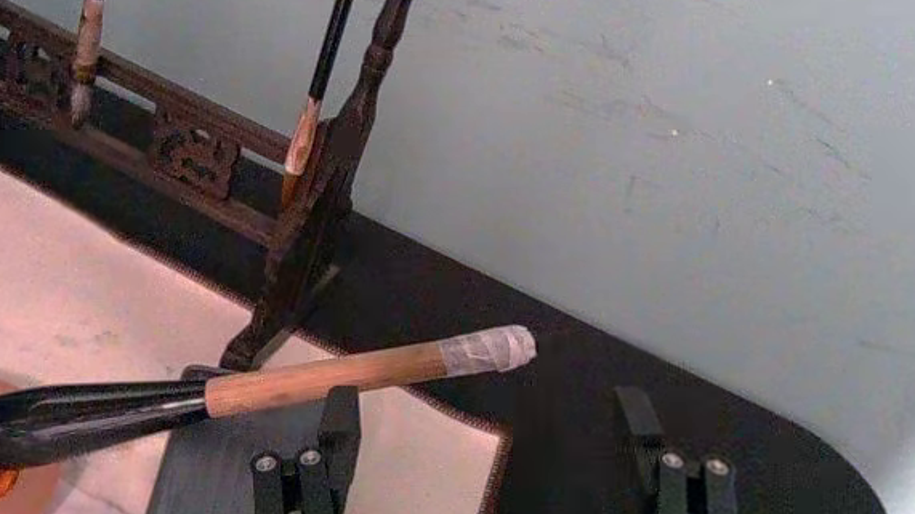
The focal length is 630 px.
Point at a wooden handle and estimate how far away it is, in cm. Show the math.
Pixel: (499, 349)
Edge pixels: (205, 401), (533, 343)
Size in pixels = √((533 - 205)² + (401 - 343)²) = 333 px
Actual size ≈ 11.4 cm
Depth = focal length × actual size / size in pixels = 630 × 11.4 / 333 = 21.6 cm
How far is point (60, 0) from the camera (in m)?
0.506
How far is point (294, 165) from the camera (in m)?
0.291
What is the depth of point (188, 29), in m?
0.484
